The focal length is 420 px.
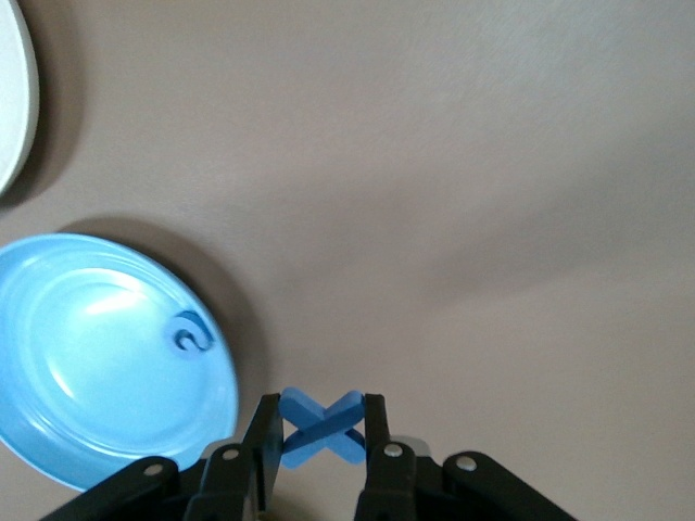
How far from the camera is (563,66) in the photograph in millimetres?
215

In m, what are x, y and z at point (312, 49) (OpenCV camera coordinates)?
(-0.021, -0.116, 0.228)

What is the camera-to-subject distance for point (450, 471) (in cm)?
10.6

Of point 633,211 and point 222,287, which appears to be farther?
point 222,287

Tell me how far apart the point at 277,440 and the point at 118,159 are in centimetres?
20.7

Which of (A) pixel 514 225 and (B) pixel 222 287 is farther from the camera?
(B) pixel 222 287

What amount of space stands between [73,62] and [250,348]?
0.674 feet

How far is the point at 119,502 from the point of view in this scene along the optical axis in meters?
0.095

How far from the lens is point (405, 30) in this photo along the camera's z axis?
0.219m

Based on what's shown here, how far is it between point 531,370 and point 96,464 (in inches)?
12.63

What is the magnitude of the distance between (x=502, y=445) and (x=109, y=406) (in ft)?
0.926

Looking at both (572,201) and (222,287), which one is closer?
(572,201)

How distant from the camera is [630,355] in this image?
0.252 metres

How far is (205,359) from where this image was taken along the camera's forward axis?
280mm

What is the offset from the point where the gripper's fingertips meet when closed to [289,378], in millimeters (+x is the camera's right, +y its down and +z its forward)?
(-31, 20, 124)

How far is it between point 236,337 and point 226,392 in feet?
0.121

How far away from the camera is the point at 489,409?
0.274 m

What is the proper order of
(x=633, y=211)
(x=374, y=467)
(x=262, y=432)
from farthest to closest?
(x=633, y=211) → (x=262, y=432) → (x=374, y=467)

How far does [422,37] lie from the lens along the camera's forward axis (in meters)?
0.219

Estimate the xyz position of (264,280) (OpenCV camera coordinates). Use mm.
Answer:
(-55, 12, 270)

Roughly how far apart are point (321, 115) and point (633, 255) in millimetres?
193

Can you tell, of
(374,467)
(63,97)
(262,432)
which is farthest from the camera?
(63,97)

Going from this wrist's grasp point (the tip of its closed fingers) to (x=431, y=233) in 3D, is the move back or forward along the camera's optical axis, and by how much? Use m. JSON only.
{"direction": "forward", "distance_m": 0.084}

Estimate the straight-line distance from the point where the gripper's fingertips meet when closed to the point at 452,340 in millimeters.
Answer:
126

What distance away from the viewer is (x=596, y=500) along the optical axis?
28.3 centimetres

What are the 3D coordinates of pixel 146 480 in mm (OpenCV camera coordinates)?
(-50, 54, 103)

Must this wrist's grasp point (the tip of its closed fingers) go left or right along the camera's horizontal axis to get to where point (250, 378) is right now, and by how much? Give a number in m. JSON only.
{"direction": "left", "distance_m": 0.058}
